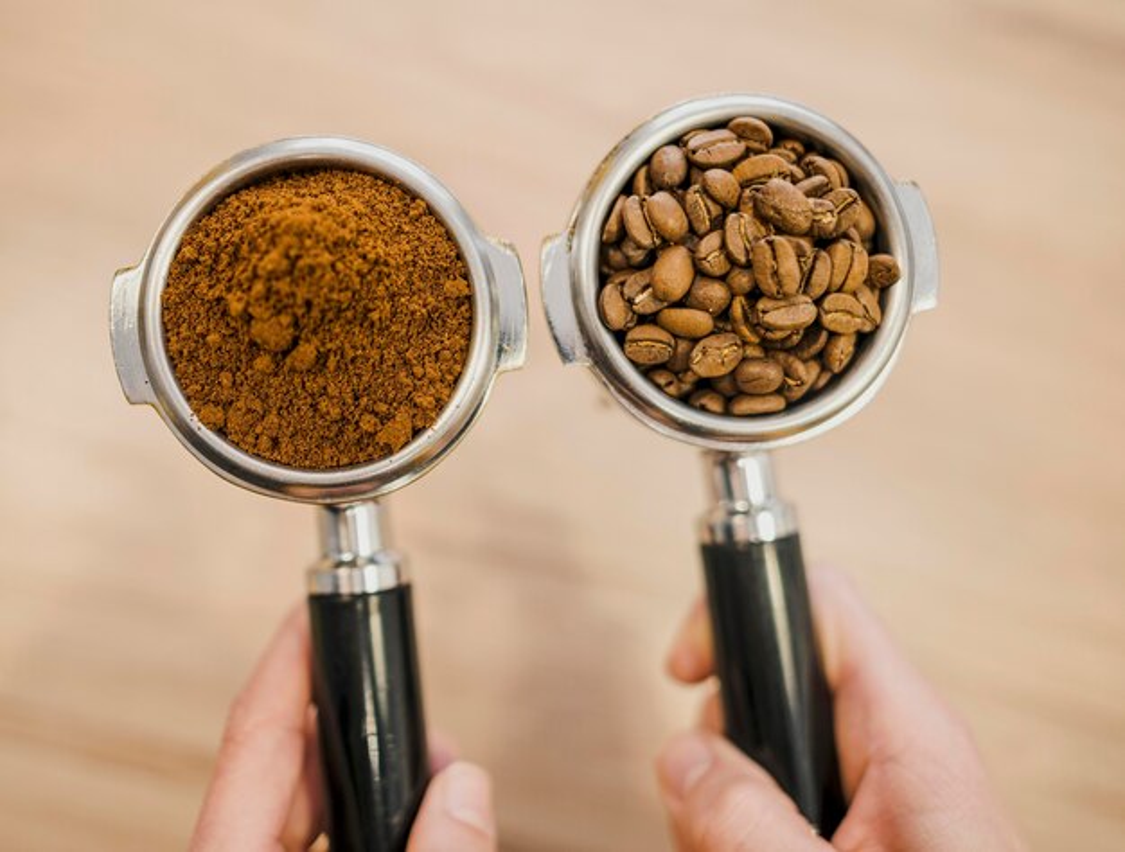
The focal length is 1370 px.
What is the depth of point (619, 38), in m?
0.392
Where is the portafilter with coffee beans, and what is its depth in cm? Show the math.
Pixel: (759, 338)
Opposite edges: (721, 96), (818, 829)
Size in pixels = √((818 - 721)² + (829 - 96)²) = 739 px
Actual size ≈ 14.4 cm
Distance = focal length · actual size / size in pixels = 1370 · 14.4 / 739 = 26.7 cm
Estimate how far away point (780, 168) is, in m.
0.262
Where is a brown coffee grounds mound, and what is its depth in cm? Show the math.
Pixel: (317, 317)
Opposite edges: (166, 331), (471, 306)
Size in pixels = √((471 - 166)² + (331 - 306)²) = 306 px
Actual size ≈ 5.7 cm
Distance = focal length · actual size / size in pixels = 1370 · 5.7 / 306 = 25.5 cm
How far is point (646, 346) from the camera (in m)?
0.261
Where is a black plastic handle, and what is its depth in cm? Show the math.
Pixel: (775, 671)
Opposite edges: (739, 545), (822, 833)
Size in pixels = √((822 - 739)² + (833 - 545)²) = 300 px
Actual size ≈ 6.6 cm
Distance = focal length · actual size / size in pixels = 1370 · 6.6 / 300 = 30.1 cm
